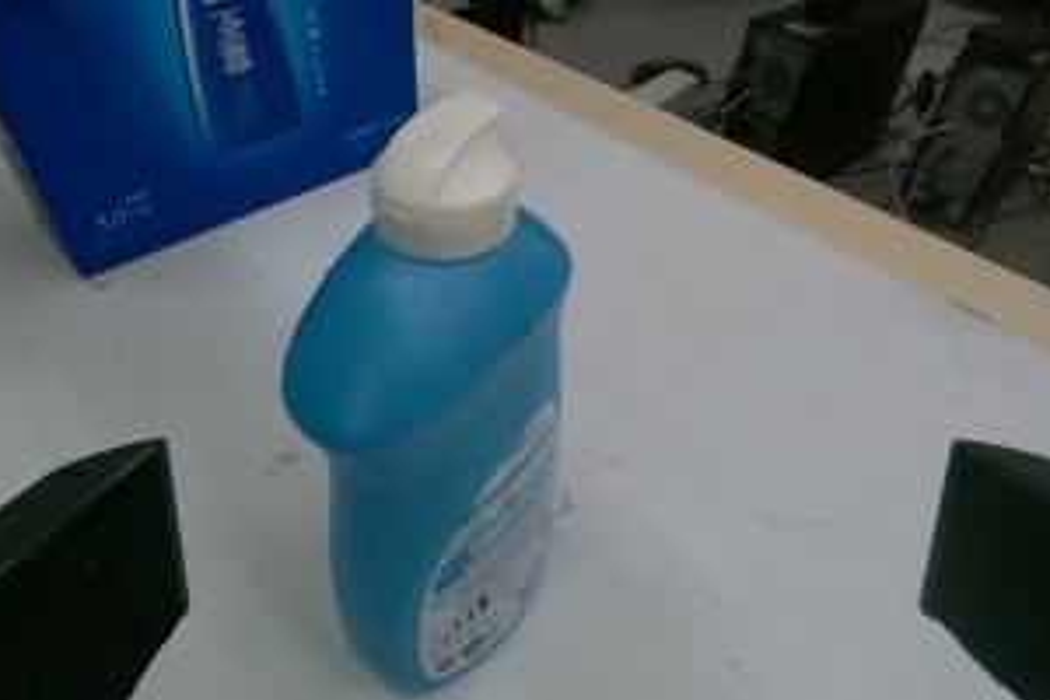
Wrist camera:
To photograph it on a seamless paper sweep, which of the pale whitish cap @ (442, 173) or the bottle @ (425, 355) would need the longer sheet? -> The bottle.
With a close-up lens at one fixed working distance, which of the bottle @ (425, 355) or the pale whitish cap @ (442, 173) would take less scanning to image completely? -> The pale whitish cap.
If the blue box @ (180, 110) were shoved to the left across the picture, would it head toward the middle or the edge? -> The edge.
